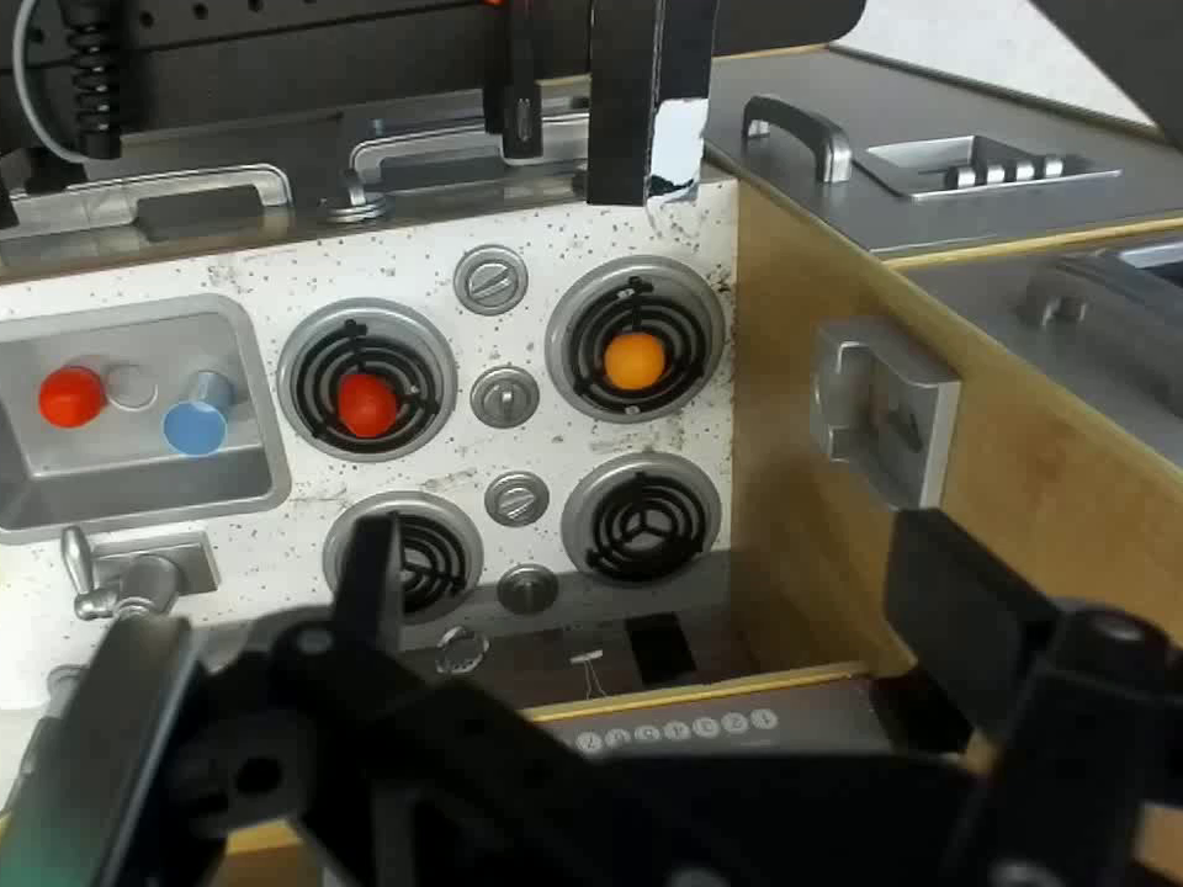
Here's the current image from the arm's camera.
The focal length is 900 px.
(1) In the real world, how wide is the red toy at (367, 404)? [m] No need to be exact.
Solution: 0.05m.
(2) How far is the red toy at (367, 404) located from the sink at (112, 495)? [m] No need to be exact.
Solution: 0.25m.
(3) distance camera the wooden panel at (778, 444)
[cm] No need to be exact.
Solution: 62cm.
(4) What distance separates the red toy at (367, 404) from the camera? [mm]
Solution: 652mm.
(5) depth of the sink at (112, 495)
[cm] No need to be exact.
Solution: 74cm.
